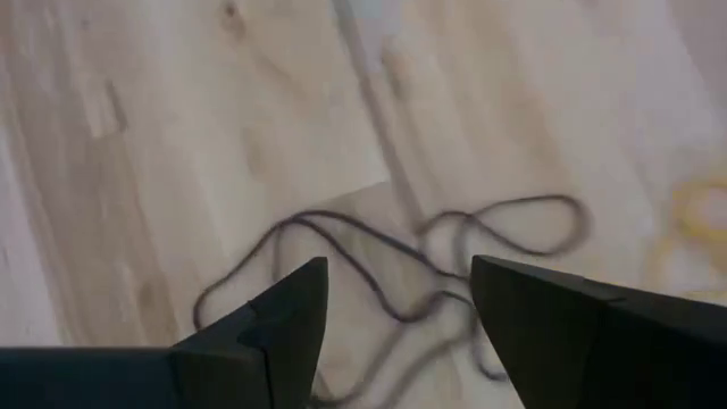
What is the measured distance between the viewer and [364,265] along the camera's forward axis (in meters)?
0.18

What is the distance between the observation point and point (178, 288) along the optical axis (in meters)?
0.17

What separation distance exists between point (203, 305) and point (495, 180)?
156mm

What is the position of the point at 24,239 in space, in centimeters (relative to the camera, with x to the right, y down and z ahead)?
(-16.3, 1.5, 17.4)

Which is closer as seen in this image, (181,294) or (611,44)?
(181,294)

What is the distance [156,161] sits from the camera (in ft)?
0.59

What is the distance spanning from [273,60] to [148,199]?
0.09 meters

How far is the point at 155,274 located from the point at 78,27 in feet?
0.44

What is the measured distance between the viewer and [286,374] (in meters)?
0.07

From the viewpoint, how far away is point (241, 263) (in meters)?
0.18

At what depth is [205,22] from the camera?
0.19 m

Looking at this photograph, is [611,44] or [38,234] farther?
[611,44]

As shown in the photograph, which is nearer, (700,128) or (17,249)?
(17,249)

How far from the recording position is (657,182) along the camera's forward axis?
0.19 meters

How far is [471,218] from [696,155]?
127 millimetres

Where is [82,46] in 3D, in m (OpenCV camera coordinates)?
(-0.145, -0.082, 0.187)

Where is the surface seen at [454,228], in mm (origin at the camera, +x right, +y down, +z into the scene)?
(45, 11, 183)

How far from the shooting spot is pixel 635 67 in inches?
7.77

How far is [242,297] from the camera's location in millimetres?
175

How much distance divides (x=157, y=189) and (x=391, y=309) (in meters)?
0.13

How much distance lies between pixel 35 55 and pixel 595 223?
0.30 metres
